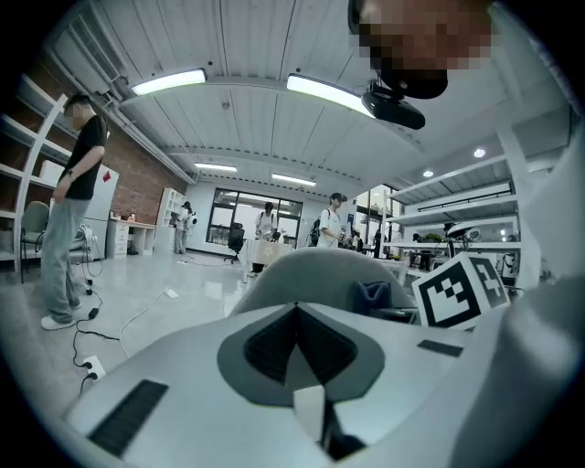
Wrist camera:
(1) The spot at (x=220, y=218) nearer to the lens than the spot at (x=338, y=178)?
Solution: No.
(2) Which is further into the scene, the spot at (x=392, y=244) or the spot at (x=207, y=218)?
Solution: In terms of distance to the camera, between the spot at (x=392, y=244) and the spot at (x=207, y=218) the larger belongs to the spot at (x=207, y=218).
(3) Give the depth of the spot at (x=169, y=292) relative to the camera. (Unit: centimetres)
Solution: Relative to the camera, the spot at (x=169, y=292) sits at a depth of 126 cm.
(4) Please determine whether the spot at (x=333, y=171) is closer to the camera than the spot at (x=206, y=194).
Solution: Yes.
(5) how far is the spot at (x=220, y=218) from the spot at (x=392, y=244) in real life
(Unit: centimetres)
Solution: distance from the spot at (x=392, y=244) to the spot at (x=220, y=218) is roughly 502 cm
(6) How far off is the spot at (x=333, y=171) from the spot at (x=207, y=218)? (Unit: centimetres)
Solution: The real-world distance between the spot at (x=207, y=218) and the spot at (x=333, y=171) is approximately 443 cm.
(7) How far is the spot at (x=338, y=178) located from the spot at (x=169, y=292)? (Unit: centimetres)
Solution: The estimated distance from the spot at (x=169, y=292) to the spot at (x=338, y=178) is 423 cm.
